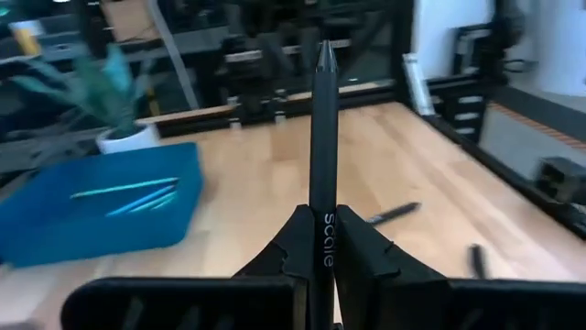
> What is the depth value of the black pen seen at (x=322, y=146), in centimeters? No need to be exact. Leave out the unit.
10
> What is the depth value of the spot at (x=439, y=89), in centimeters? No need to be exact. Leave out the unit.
74
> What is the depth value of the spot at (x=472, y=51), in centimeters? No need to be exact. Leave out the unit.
77
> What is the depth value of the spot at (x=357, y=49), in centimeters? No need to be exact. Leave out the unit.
69
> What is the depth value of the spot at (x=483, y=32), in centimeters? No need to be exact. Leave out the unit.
74
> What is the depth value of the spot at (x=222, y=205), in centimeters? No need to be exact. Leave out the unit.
45
